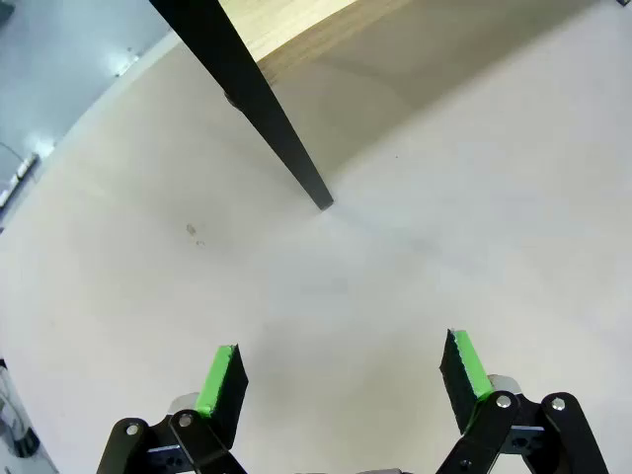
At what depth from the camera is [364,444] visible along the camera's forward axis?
0.235 metres

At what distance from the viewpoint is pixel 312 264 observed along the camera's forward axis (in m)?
0.252

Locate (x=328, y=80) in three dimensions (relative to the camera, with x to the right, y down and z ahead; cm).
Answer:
(0.4, -14.0, 26.2)

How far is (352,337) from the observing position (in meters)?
0.244

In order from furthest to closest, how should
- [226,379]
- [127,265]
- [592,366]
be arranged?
[127,265] → [592,366] → [226,379]

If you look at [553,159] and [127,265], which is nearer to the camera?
[553,159]

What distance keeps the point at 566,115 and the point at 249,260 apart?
289mm

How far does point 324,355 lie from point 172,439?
16.7 centimetres

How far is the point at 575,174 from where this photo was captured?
23.2 cm

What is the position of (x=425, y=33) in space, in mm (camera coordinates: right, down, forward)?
(88, -192, 258)

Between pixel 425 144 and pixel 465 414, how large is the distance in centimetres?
20.2

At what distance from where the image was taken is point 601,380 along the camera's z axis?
215mm

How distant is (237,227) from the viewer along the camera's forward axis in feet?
0.859

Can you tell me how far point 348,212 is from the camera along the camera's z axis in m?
0.252

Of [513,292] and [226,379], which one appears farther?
[513,292]

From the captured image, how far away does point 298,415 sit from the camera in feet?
0.800

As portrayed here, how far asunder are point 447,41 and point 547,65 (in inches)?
3.76

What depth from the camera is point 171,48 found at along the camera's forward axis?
0.290 m

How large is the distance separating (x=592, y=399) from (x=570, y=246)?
128mm

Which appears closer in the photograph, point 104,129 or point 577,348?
point 577,348

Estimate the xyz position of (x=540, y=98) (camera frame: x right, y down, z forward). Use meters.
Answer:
(0.183, -0.132, 0.241)

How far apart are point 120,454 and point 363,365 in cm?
18.8

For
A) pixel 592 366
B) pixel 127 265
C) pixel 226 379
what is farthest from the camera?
pixel 127 265
